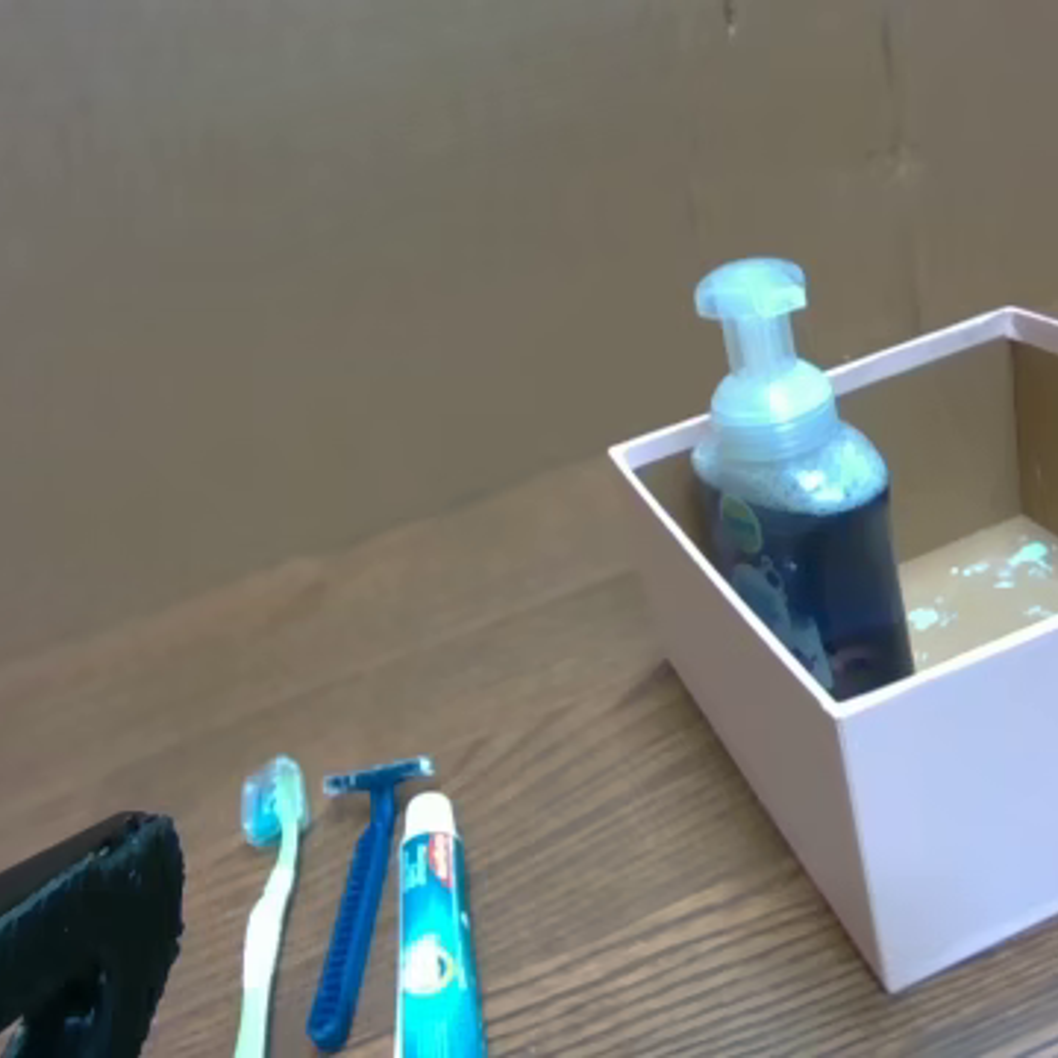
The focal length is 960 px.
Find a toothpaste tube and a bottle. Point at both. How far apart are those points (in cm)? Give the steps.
Toothpaste tube: pixel (442, 921), depth ≈ 29.7 cm
Bottle: pixel (789, 468), depth ≈ 29.1 cm
Difference in the image plane ≈ 17.7 cm
Depth difference = 29.7 − 29.1 = 0.6 cm
Straight-line distance = √(difference in the image plane² + depth difference²) = √(17.7² + 0.6²) = 17.7 cm
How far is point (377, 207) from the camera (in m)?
0.538
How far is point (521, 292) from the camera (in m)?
0.579
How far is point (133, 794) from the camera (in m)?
0.431
